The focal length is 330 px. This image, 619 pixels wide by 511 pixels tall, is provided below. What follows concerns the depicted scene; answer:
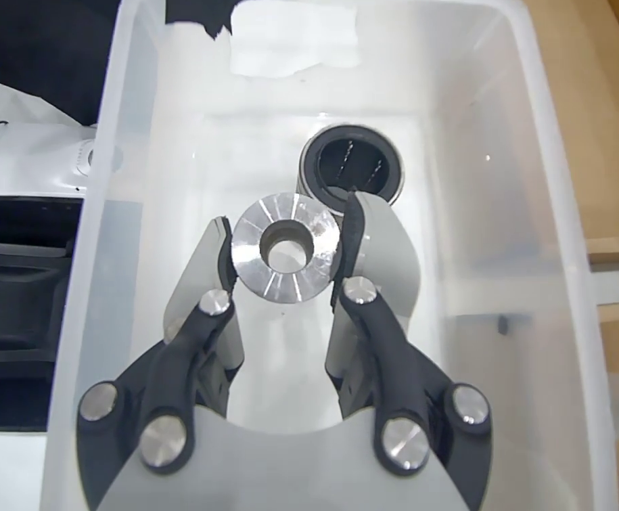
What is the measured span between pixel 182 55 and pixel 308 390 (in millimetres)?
215

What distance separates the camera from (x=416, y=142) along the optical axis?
0.765 feet

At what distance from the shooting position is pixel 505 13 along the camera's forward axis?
0.144m

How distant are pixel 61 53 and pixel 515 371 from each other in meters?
0.576

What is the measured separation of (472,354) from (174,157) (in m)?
0.227

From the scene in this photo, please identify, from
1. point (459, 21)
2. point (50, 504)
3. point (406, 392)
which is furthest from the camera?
point (459, 21)

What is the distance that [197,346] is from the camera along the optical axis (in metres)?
0.078

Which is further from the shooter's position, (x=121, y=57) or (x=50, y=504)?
(x=121, y=57)

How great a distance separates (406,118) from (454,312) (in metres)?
0.142

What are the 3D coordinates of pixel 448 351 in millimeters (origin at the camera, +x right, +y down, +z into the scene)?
(86, 60, 210)

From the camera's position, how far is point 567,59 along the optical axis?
25.2cm

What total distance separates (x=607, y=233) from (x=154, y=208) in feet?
1.053

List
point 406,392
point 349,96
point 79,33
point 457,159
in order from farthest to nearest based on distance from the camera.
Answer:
1. point 79,33
2. point 349,96
3. point 457,159
4. point 406,392

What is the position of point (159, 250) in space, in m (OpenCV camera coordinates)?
(-0.098, -0.003, 0.206)

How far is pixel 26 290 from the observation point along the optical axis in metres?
0.476

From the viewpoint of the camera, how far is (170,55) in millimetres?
170

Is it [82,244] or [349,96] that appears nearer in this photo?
[82,244]

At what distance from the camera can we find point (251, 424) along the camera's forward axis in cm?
19.9

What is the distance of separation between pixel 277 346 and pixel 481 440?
0.151 metres

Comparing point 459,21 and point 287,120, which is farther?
point 287,120

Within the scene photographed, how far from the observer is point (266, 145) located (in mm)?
227

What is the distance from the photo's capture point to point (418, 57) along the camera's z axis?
0.596ft

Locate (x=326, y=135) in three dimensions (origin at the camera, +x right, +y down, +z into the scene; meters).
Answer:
(0.008, -0.060, 0.156)
